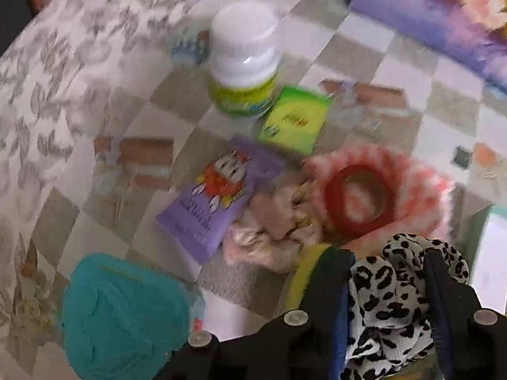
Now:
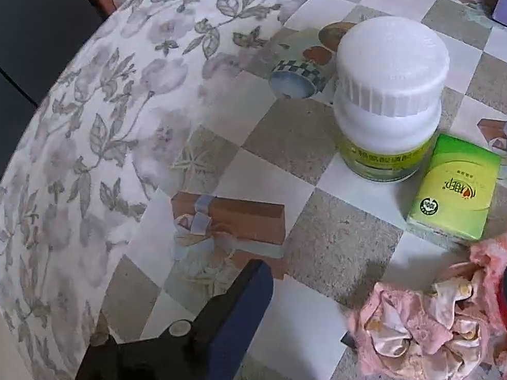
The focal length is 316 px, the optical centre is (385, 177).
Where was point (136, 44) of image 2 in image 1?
[71, 27]
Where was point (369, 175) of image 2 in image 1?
[233, 113]
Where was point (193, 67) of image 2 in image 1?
[115, 45]
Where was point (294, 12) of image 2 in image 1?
[196, 4]
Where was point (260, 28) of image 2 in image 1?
[168, 16]
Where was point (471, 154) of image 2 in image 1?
[308, 98]
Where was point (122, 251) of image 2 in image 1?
[52, 185]
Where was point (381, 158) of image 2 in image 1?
[236, 93]
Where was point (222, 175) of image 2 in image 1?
[131, 121]
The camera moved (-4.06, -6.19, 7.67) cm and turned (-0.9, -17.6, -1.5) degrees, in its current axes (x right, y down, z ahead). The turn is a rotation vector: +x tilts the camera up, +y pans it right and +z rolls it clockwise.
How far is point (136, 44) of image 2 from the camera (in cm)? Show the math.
Match in image 1: (71, 27)
Lens distortion: too large to triangulate
Depth ≈ 26.0 cm
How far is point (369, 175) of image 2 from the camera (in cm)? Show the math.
Match in image 1: (233, 113)
Lens distortion: too large to triangulate
Depth ≈ 19.7 cm
